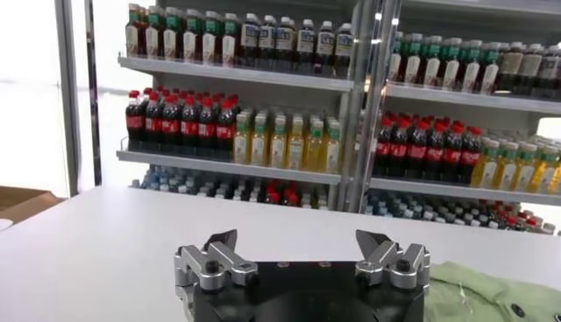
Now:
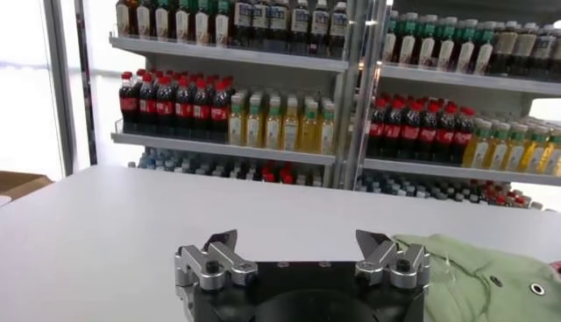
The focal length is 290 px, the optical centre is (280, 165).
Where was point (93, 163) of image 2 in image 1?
[97, 180]
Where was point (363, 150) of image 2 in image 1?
[369, 168]
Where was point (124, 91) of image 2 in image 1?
[131, 109]
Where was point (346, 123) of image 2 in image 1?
[352, 142]
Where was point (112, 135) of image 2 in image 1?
[117, 152]
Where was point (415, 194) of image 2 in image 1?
[422, 214]
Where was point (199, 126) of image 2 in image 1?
[204, 144]
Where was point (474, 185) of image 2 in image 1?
[483, 206]
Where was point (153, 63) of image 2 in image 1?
[160, 82]
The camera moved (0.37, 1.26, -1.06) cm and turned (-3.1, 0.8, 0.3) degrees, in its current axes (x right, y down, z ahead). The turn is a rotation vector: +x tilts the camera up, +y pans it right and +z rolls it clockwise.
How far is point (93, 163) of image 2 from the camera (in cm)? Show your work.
Same point in image 1: (97, 180)
Lens distortion: small
With the camera's turn undone = (97, 180) rotated by (3.1, -0.8, -0.3) degrees = (92, 165)
Parallax in y = 165 − 163 = 2 px, too small to triangulate
Depth ≈ 108.6 cm
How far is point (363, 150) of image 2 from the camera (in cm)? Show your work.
Same point in image 1: (369, 168)
Lens distortion: small
With the camera's turn undone = (369, 168) rotated by (3.1, -0.8, -0.3) degrees = (365, 152)
Parallax in x = 365 − 363 = 2 px, too small to triangulate
Depth ≈ 103.9 cm
